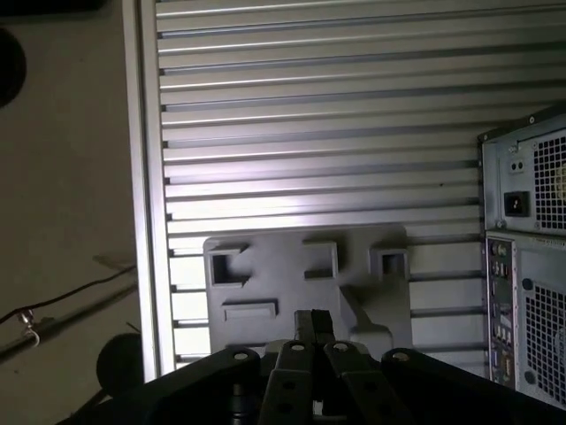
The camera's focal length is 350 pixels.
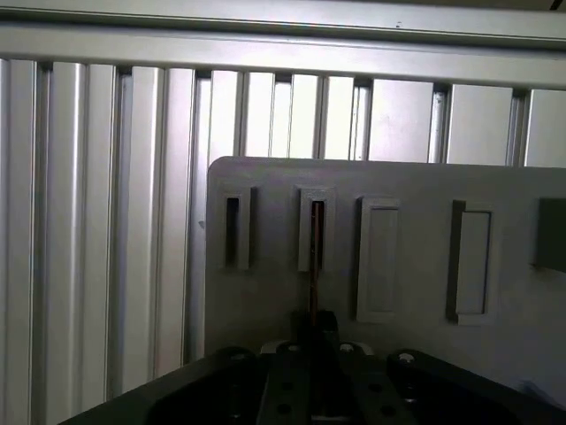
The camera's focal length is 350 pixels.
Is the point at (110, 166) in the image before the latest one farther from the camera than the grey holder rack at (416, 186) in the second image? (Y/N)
Y
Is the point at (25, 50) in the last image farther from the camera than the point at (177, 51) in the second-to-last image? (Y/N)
N
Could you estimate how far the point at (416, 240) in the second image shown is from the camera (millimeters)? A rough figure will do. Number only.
167
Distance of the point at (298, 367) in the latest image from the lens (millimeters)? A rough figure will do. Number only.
102
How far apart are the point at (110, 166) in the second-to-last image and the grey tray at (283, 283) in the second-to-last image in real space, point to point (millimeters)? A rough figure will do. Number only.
1054
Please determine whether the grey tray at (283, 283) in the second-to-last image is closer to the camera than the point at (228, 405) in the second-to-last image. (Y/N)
N
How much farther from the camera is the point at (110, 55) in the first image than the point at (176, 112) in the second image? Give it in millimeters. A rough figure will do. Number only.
1021
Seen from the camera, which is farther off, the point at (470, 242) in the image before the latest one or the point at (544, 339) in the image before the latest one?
point at (470, 242) in the image before the latest one
